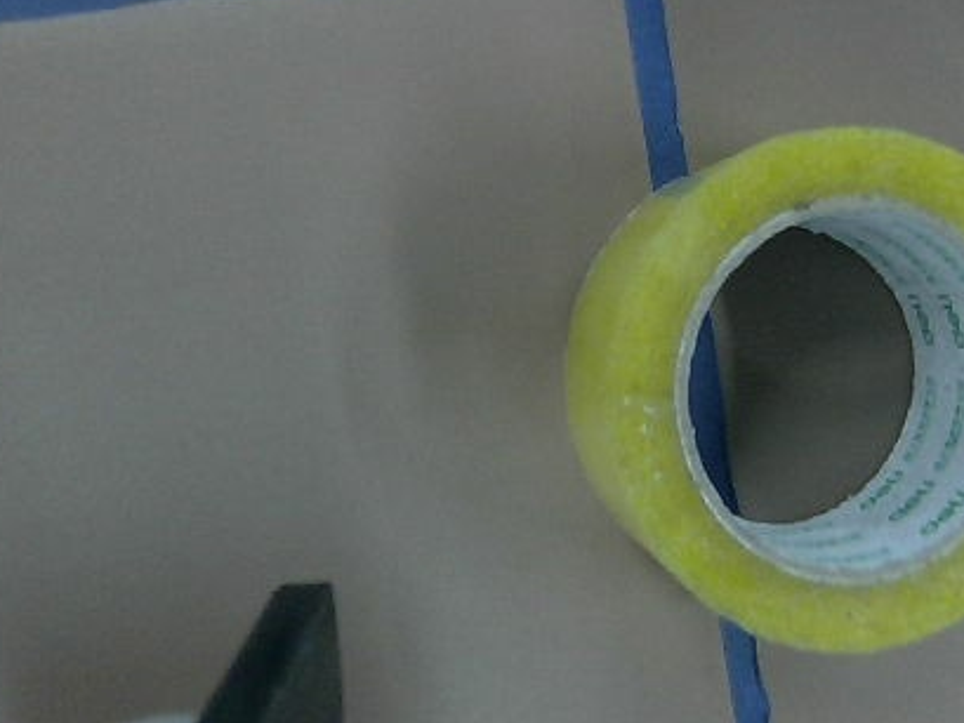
- Tell me the sideways offset of the tape seen at (628, 422) relative to the end effector. I need it in centimetres.
- It comes to 0.5 cm left.
- Is it an upward or downward move in the gripper's image to point at the tape seen at (628, 422)?
- Looks like up.
- How much more must the gripper move forward for its fingers to be level with the tape seen at (628, 422) (centimetres)?
- 6.0 cm from the fingertips.
